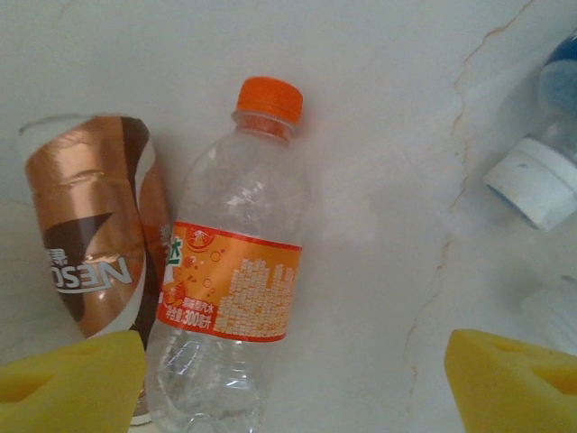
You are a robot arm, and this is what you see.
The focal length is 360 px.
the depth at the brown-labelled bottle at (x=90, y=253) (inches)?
Roughly 6.0 inches

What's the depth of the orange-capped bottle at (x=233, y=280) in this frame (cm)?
Roughly 13.8 centimetres

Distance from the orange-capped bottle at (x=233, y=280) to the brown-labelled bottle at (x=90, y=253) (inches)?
Roughly 2.6 inches

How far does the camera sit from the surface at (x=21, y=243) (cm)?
Roughly 19.1 centimetres

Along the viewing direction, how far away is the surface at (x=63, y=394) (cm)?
Roughly 6.4 centimetres

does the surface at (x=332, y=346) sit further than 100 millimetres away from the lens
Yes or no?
Yes

